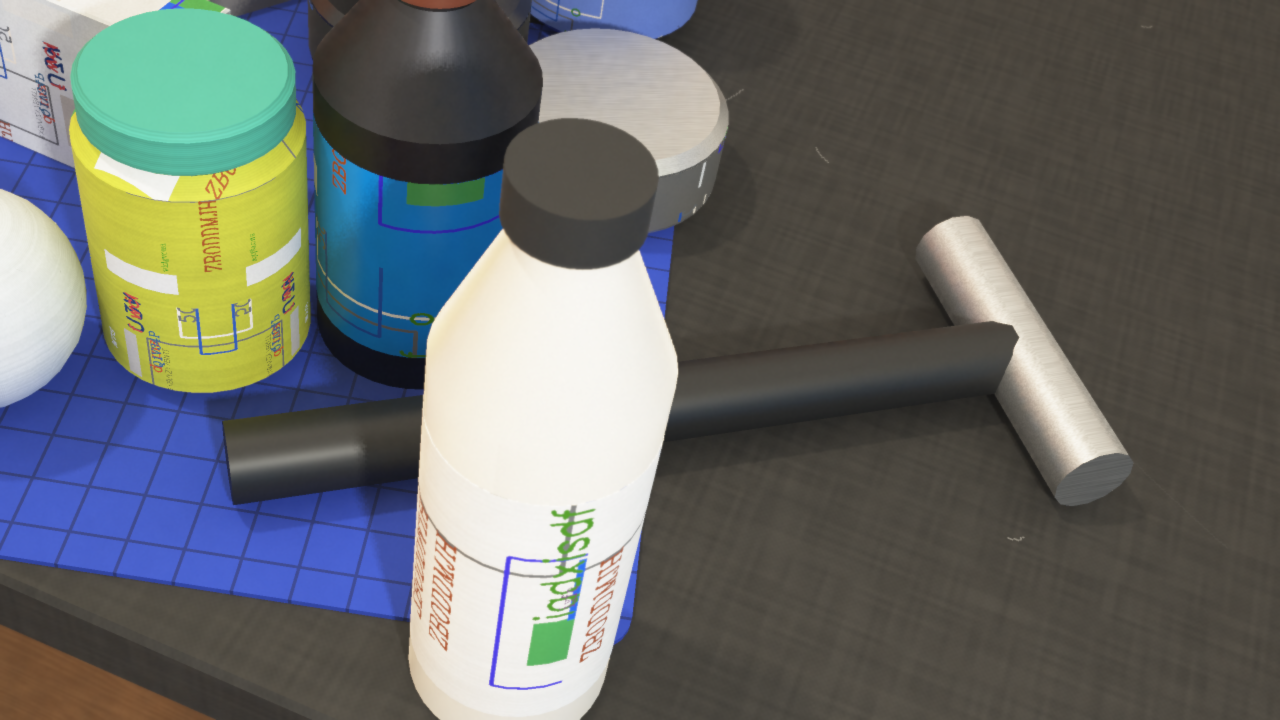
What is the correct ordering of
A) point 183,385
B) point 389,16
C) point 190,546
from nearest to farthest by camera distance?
point 389,16
point 190,546
point 183,385

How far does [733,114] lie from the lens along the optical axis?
1.974 ft

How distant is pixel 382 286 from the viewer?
44.5cm

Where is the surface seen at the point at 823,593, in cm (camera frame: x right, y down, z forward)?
(5.5, 7.0, 44.9)

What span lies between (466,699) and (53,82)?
259 mm

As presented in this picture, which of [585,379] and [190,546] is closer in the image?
[585,379]

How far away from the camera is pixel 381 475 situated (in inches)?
17.17

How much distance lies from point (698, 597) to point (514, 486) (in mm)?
139

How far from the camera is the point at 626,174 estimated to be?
28.9 centimetres

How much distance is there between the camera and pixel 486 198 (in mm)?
427

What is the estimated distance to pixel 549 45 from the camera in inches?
21.77

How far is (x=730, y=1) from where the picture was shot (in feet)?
2.152

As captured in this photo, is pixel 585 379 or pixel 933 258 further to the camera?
pixel 933 258

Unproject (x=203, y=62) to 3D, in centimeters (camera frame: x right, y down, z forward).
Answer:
(-11.9, -8.1, 40.9)

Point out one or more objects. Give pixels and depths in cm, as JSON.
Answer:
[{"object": "hammer", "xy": [771, 392], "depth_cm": 46.9}]

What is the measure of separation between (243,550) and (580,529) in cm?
14.0

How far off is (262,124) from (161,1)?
0.357 ft

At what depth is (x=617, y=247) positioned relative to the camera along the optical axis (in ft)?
0.940
